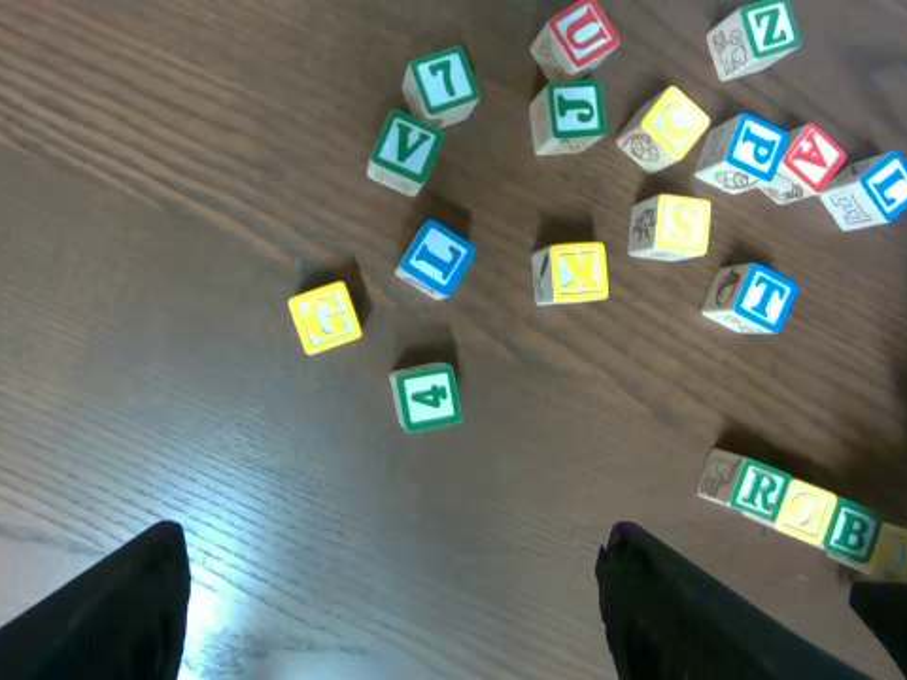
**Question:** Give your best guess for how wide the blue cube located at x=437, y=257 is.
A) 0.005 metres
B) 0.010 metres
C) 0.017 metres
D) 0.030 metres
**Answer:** D

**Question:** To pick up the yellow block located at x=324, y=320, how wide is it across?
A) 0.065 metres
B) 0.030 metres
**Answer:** B

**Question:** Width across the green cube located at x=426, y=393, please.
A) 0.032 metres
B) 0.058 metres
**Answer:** A

